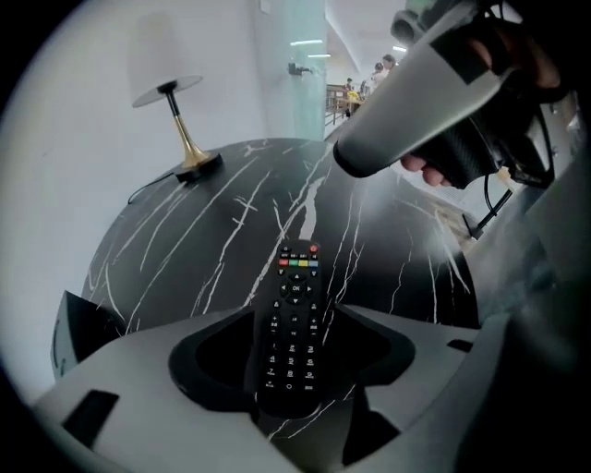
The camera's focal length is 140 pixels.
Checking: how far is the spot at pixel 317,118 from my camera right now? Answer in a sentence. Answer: Measured from the camera, the spot at pixel 317,118 is 107.4 centimetres away.
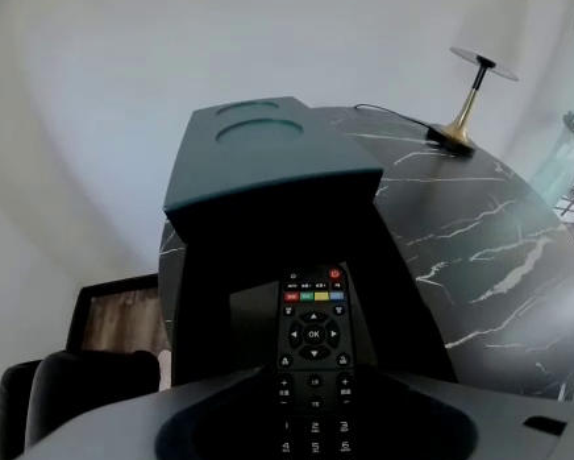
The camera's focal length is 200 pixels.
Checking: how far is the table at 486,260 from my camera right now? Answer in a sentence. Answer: Measured from the camera, the table at 486,260 is 15.5 centimetres away.
